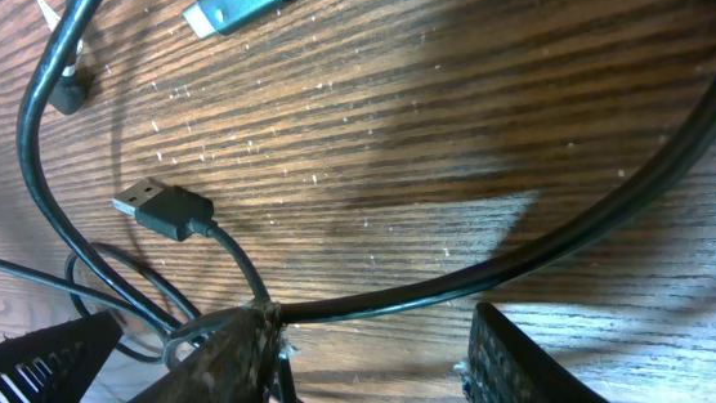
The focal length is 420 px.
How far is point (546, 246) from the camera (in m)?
0.088
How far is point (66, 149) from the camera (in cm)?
16.3
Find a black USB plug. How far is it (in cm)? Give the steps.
Position in the image: (170, 210)
Edges: (156, 231), (175, 187)
Size in the image = √((175 - 156)² + (231 - 187)²) = 48 px
Actual size ≈ 1.5 cm
Depth = focal length × actual size / size in the image = 420 × 1.5 / 48 = 13.1 cm
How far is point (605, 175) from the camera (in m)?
0.079
